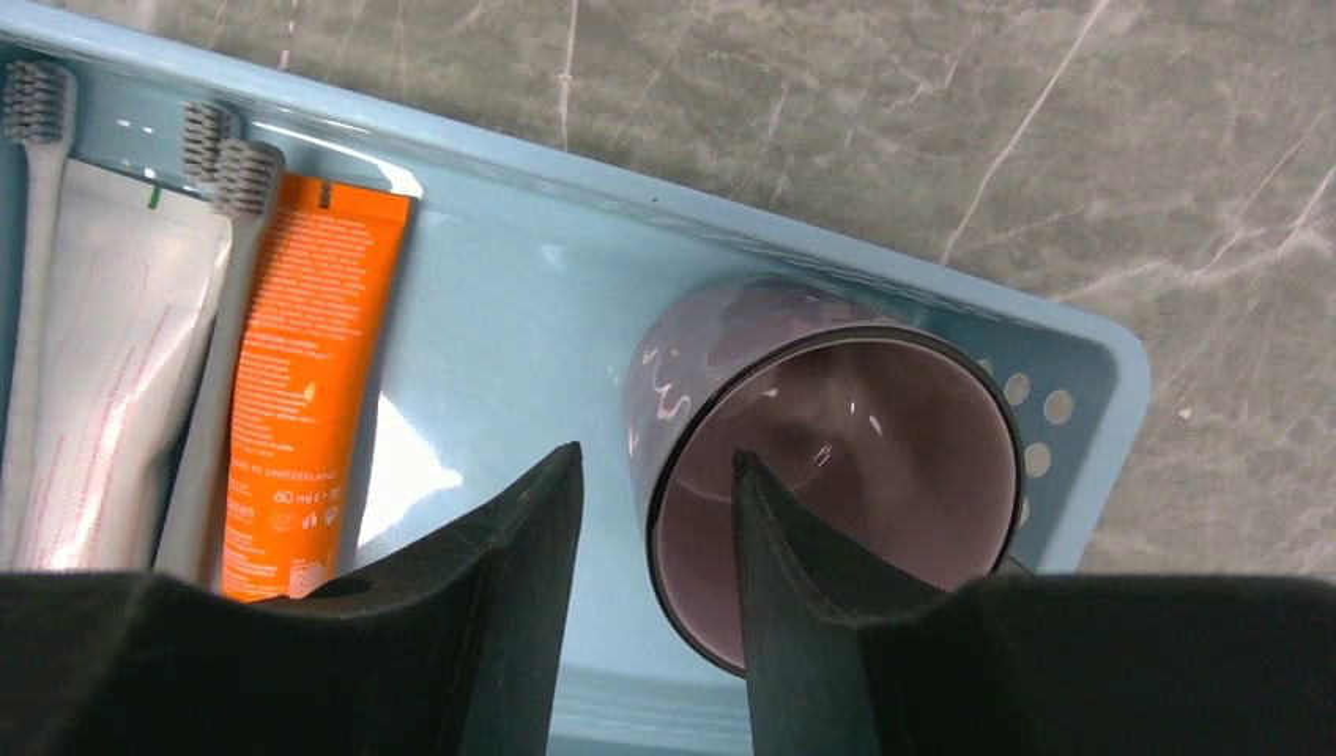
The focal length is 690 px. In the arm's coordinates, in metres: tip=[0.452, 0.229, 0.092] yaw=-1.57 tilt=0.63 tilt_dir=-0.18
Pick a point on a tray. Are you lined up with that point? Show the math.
Tray: pixel (558, 244)
Spot straight below the gripper: (654, 460)
Gap right in the image ≈ -0.022 m
Gap up in the image ≈ 0.042 m
Image right, in the arm's axes = (cos(yaw), sin(yaw)) = (cos(-1.57), sin(-1.57)) = (0.001, -1.000)
Image up, in the arm's axes = (-sin(yaw), cos(yaw)) = (1.000, 0.001)
Move = gap right × image right + gap up × image up = -0.022 × (0.001, -1.000) + 0.042 × (1.000, 0.001) = (0.042, 0.022) m
Target = tip + move = (0.452, 0.229) + (0.042, 0.022) = (0.494, 0.251) m
Distance to move = √(0.042² + 0.022²) = 0.047 m
Lined up (within 0.02 m)? 0.047 ≥ 0.02, so no
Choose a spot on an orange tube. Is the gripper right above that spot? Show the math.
Orange tube: pixel (336, 229)
Spot straight below the gripper: (654, 460)
Gap right in the image ≈ -0.083 m
Gap up in the image ≈ 0.048 m
Image right, in the arm's axes = (cos(yaw), sin(yaw)) = (cos(-1.57), sin(-1.57)) = (0.001, -1.000)
Image up, in the arm's axes = (-sin(yaw), cos(yaw)) = (1.000, 0.001)
Move = gap right × image right + gap up × image up = -0.083 × (0.001, -1.000) + 0.048 × (1.000, 0.001) = (0.048, 0.083) m
Target = tip + move = (0.452, 0.229) + (0.048, 0.083) = (0.500, 0.312) m
Distance to move = √(0.048² + 0.083²) = 0.096 m
Lined up (within 0.02 m)? 0.096 ≥ 0.02, so no
